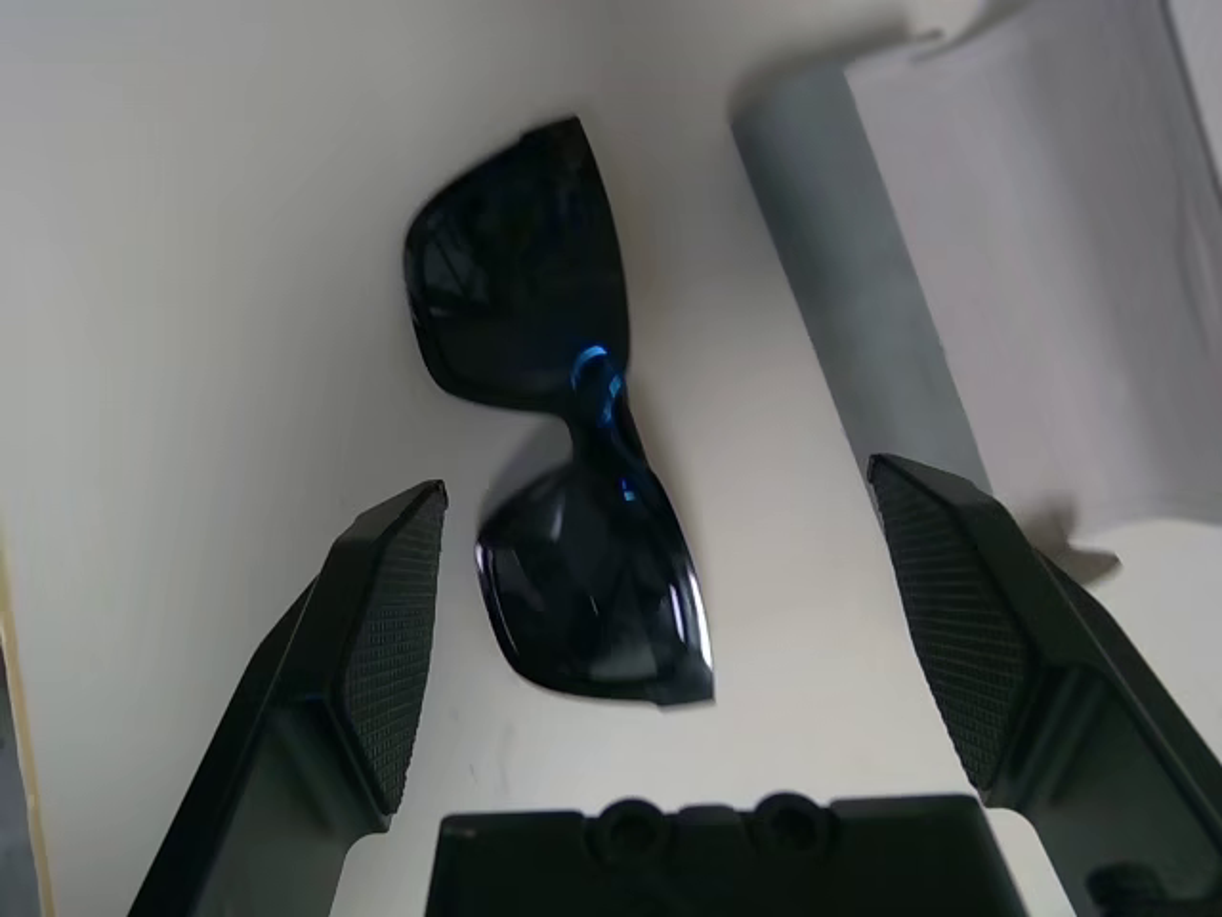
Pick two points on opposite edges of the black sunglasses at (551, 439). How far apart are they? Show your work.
True size ≈ 13.5 cm
Endpoints: (486, 159), (613, 700)
Apparent size = √((613 - 486)² + (700 - 159)²) = 556 px
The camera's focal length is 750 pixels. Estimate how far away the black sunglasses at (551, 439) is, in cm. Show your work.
Distance from the camera = focal length × true size / apparent size = 750 × 13.5 / 556 = 18.2 cm
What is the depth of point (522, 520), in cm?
18.2
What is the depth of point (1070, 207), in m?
0.209
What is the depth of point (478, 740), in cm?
19.2
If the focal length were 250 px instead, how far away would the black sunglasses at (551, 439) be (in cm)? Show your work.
Distance from the camera = focal length × true size / apparent size = 250 × 13.5 / 556 = 6.1 cm
